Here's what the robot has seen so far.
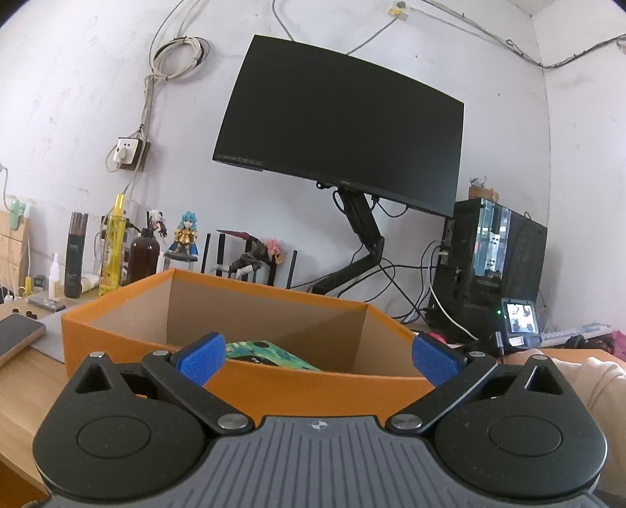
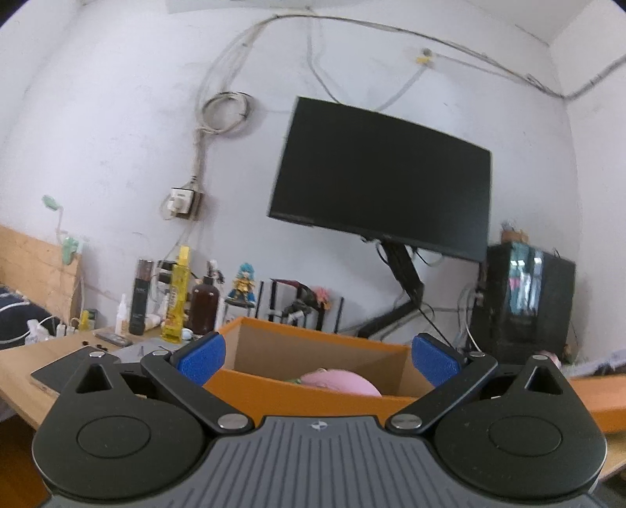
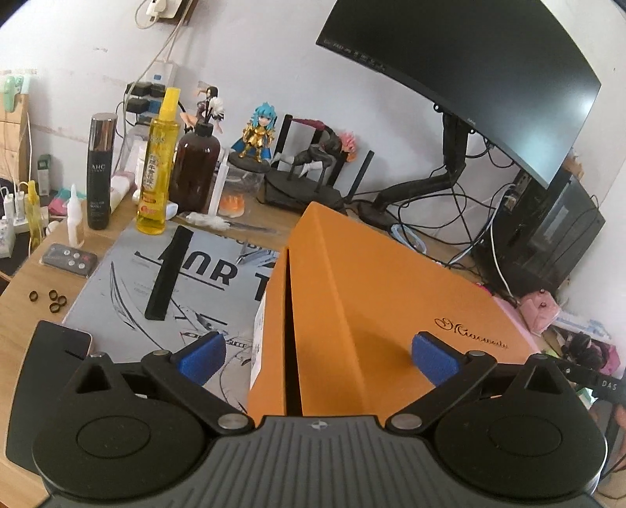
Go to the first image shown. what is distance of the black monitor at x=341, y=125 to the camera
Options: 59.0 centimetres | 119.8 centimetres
59.0 centimetres
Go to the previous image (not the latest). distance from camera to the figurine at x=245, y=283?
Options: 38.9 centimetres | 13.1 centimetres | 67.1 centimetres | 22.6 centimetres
67.1 centimetres
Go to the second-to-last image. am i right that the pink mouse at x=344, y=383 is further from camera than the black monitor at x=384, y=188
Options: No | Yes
No
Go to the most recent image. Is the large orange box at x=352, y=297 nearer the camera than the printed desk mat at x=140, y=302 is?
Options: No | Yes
Yes
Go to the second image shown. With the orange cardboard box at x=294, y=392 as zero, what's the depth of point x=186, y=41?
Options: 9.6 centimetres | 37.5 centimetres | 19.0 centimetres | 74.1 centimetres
74.1 centimetres
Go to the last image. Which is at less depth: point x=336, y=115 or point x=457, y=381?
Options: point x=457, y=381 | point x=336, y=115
point x=457, y=381
